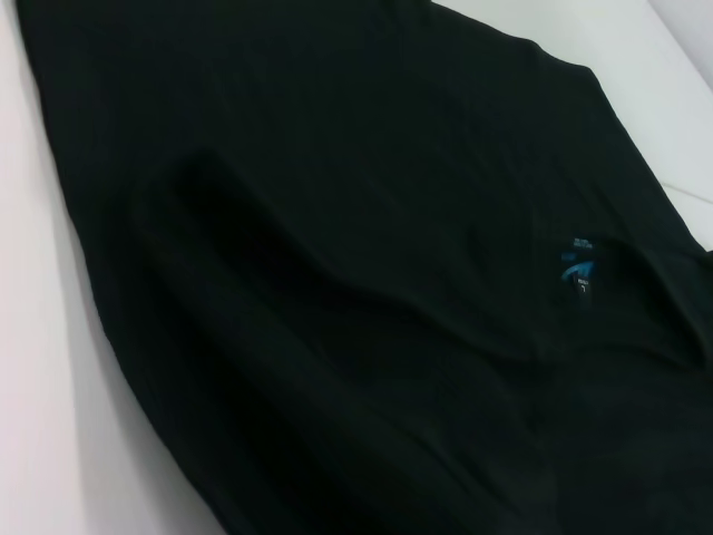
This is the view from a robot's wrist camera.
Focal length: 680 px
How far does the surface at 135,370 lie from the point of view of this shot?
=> 20.1 centimetres.
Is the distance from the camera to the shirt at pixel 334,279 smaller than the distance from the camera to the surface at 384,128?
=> Yes.
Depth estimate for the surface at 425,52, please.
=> 45.1 centimetres.
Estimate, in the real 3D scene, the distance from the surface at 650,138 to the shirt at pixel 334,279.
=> 49.9 centimetres.
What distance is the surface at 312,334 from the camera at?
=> 25.3 centimetres.
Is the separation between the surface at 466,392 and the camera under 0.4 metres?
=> Yes.
